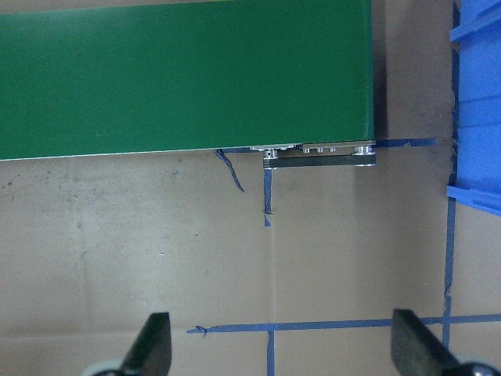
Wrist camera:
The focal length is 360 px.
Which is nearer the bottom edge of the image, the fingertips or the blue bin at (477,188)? the fingertips
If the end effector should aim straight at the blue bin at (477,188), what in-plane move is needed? 0.24 m right, then 0.03 m up
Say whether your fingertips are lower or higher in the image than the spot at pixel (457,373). higher
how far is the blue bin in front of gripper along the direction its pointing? 0.25 m
